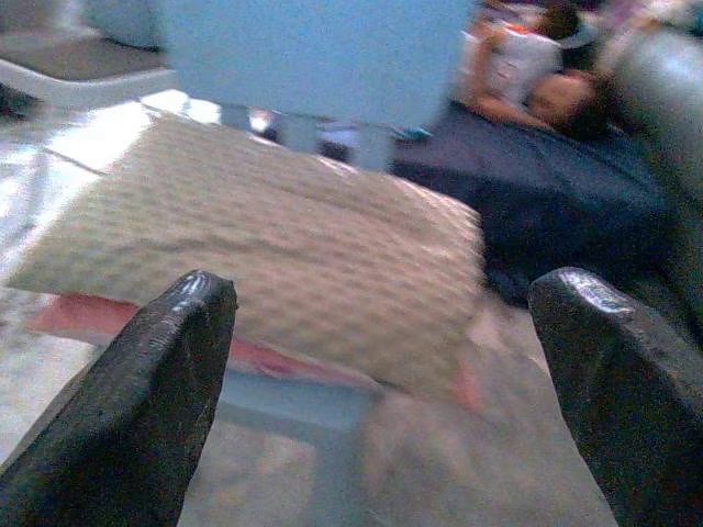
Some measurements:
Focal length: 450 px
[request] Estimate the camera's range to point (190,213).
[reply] ~43.7 centimeters.
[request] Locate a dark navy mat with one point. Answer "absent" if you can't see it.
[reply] (548,187)
